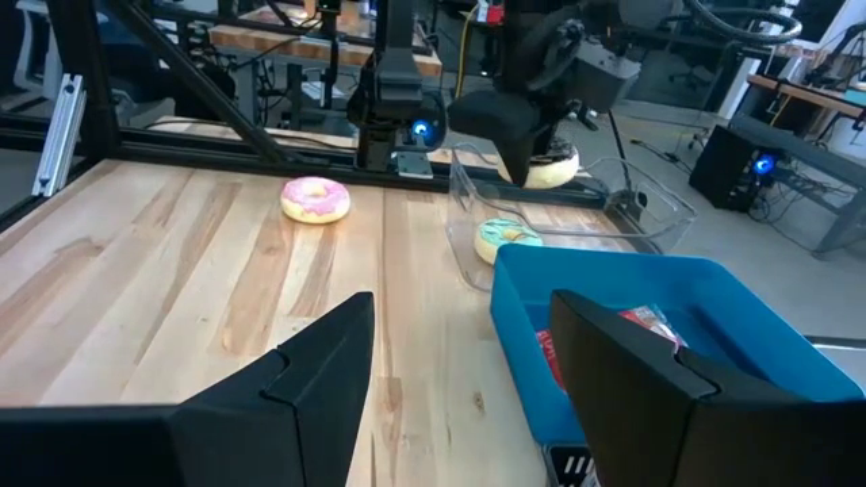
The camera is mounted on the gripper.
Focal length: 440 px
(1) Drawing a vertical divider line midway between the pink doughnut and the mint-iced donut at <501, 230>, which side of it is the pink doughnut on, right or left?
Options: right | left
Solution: left
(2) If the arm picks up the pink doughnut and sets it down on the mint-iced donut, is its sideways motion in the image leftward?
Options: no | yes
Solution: no
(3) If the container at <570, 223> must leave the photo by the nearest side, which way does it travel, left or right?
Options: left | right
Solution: right
